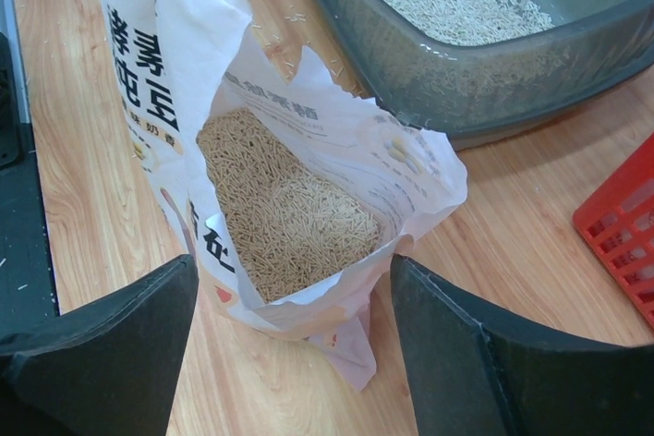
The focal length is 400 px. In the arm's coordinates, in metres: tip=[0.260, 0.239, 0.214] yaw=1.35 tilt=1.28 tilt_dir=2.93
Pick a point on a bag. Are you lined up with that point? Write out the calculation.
Bag: pixel (194, 68)
Going straight down, the gripper lands at: (300, 333)
Offset right in the picture ≈ -0.022 m
Offset up in the picture ≈ 0.050 m
Picture right, in the arm's axes = (cos(yaw), sin(yaw)) = (cos(1.35), sin(1.35)) = (0.219, 0.976)
Picture up, in the arm's axes = (-sin(yaw), cos(yaw)) = (-0.976, 0.219)
Move = offset right * picture right + offset up * picture up = -0.022 * (0.219, 0.976) + 0.050 * (-0.976, 0.219) = (-0.054, -0.011) m
Target = tip + move = (0.260, 0.239) + (-0.054, -0.011) = (0.206, 0.228) m
Distance to move = sqrt((-0.054)^2 + (-0.011)^2) = 0.055 m
Lined up (within 0.02 m)? 0.055 >= 0.02, so no
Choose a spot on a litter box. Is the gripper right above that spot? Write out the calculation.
Litter box: pixel (477, 92)
Going straight down, the gripper lands at: (300, 333)
Offset right in the picture ≈ 0.136 m
Offset up in the picture ≈ 0.157 m
Picture right, in the arm's axes = (cos(yaw), sin(yaw)) = (cos(1.35), sin(1.35)) = (0.219, 0.976)
Picture up, in the arm's axes = (-sin(yaw), cos(yaw)) = (-0.976, 0.219)
Move = offset right * picture right + offset up * picture up = 0.136 * (0.219, 0.976) + 0.157 * (-0.976, 0.219) = (-0.123, 0.167) m
Target = tip + move = (0.260, 0.239) + (-0.123, 0.167) = (0.137, 0.406) m
Distance to move = sqrt((-0.123)^2 + 0.167^2) = 0.207 m
Lined up (within 0.02 m)? 0.207 >= 0.02, so no
